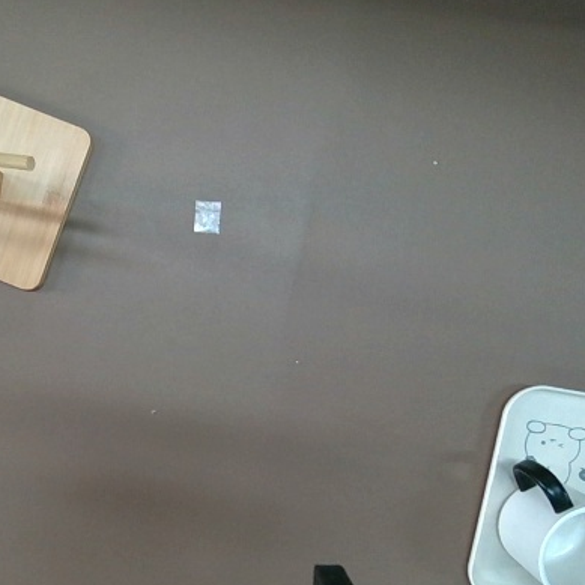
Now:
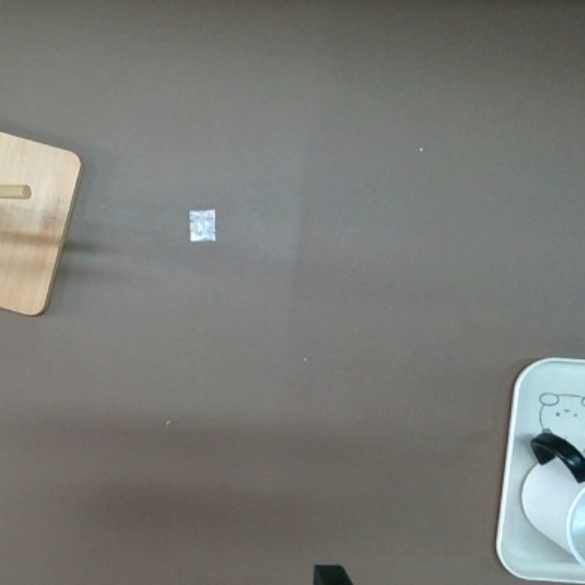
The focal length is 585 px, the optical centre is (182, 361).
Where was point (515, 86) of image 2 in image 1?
[536, 108]
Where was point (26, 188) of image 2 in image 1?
[30, 160]
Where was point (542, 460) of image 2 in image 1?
[522, 487]
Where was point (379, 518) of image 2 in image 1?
[354, 528]
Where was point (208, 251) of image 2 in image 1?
[210, 243]
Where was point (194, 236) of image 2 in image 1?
[198, 227]
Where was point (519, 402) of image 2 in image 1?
[506, 426]
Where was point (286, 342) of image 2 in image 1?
[279, 342]
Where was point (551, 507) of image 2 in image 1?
[526, 535]
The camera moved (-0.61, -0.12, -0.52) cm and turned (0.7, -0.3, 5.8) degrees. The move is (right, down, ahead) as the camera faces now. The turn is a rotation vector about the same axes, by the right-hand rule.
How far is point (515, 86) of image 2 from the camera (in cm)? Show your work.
Match in image 1: (536, 108)
Lens distortion: small
Without the rotation = (536, 108) rotated by (-0.7, 0.3, -5.8) degrees = (511, 81)
Shift in y = 81 - 86 = -5 px, too small to triangulate
Depth ~ 53.5 cm
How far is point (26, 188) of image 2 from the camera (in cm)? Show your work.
Match in image 1: (30, 160)
Lens distortion: small
Without the rotation = (30, 160) rotated by (-0.7, 0.3, -5.8) degrees = (15, 184)
Shift in x = 15 - 26 = -11 px
Pixels from centre = 15 - 182 = -167 px
Depth = (focal length * move right - pixels from centre * move ahead) / shift = (585 * (-0.61) - (-167) * (-0.52)) / (-11) = (-356.85 - 86.84) / (-11) = -443.69 / (-11) = 40.3 cm
